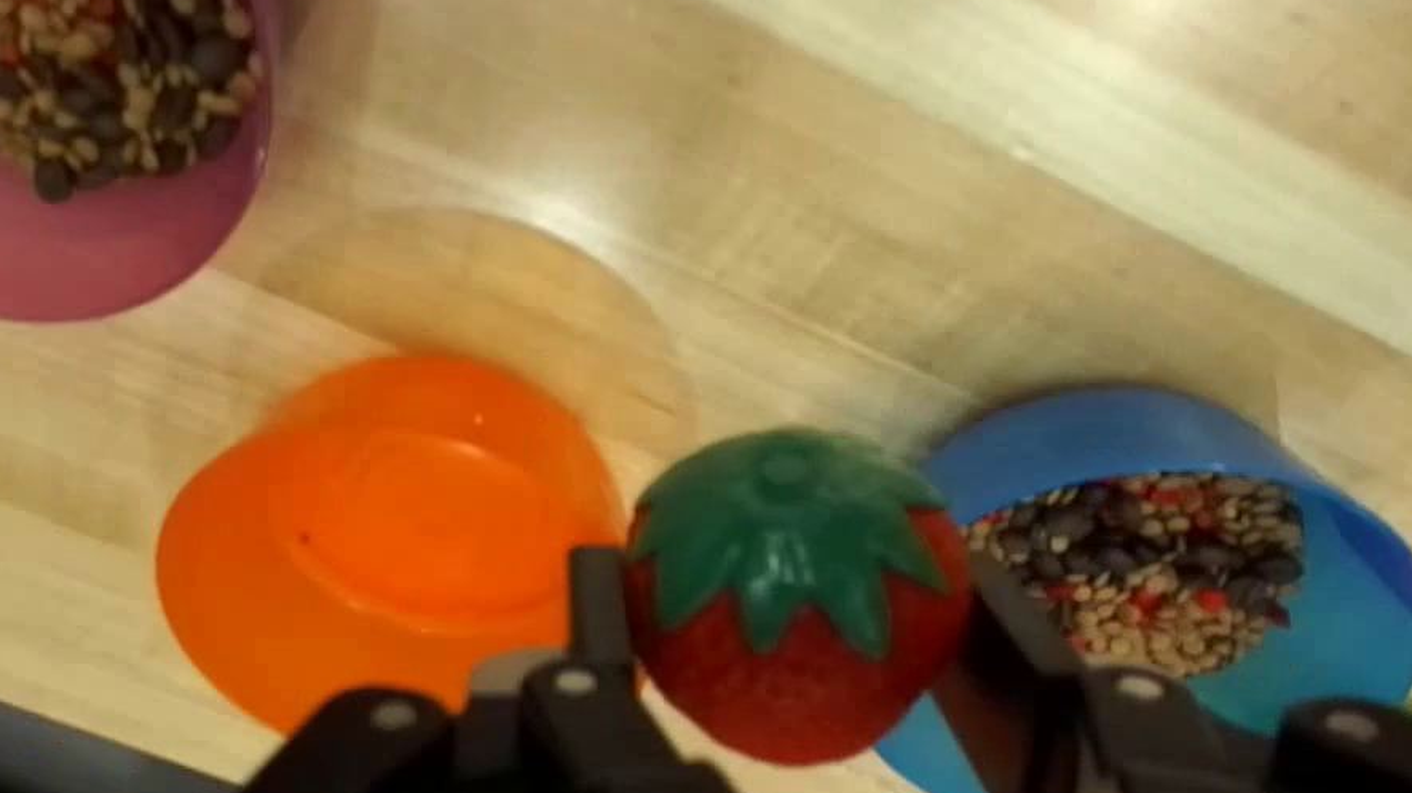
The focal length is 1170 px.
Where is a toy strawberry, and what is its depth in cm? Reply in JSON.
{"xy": [796, 690], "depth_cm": 13.8}
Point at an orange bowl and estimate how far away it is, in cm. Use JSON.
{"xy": [401, 522], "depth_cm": 32.1}
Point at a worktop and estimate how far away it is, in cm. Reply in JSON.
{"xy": [911, 179], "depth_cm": 24.6}
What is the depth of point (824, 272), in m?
0.26
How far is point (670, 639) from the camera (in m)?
0.14
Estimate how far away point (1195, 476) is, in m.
0.27
